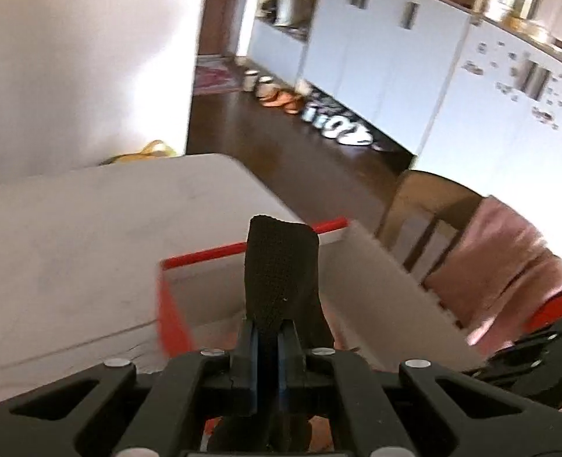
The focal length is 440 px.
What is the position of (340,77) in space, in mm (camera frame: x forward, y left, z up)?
(2414, -347, 876)

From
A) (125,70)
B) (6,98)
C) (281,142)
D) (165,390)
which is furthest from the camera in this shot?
(281,142)

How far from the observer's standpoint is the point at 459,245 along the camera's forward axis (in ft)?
2.37

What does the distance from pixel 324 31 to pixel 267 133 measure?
716mm

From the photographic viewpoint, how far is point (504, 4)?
1.63 meters

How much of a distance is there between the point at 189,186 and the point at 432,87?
1.71 m

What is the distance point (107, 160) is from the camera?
1353 millimetres

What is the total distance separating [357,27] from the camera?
220.0cm

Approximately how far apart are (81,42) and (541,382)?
1.27m

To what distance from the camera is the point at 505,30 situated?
156.4cm

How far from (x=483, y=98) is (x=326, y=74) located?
1043 mm

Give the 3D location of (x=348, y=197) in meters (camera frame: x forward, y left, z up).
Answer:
(2.090, -0.327, 0.149)

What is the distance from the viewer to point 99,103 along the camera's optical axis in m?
1.21

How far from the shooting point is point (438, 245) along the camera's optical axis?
2.580ft

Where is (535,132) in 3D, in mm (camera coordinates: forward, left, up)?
(1595, -1083, 404)

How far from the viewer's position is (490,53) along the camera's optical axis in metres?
1.66

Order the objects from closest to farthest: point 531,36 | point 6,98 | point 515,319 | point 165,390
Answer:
point 165,390, point 515,319, point 6,98, point 531,36

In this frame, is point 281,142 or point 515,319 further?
point 281,142

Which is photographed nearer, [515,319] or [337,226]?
[337,226]

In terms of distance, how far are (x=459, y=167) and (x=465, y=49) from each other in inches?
22.26

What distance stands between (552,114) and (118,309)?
5.826 feet

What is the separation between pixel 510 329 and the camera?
64.1cm
